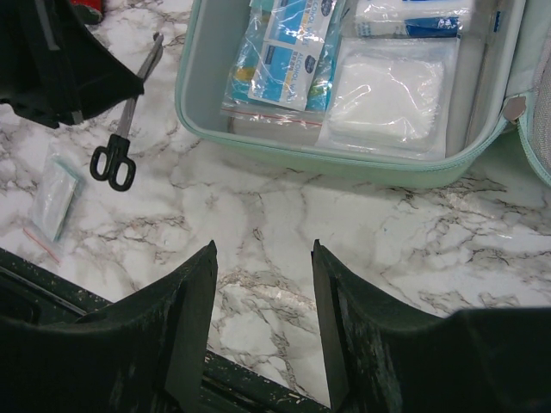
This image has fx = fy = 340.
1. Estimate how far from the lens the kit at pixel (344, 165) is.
roughly 23.0 cm
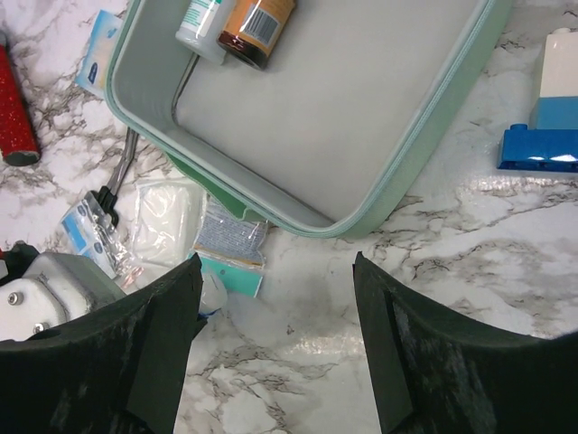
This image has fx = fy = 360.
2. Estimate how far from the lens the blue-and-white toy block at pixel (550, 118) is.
roughly 20.6 cm
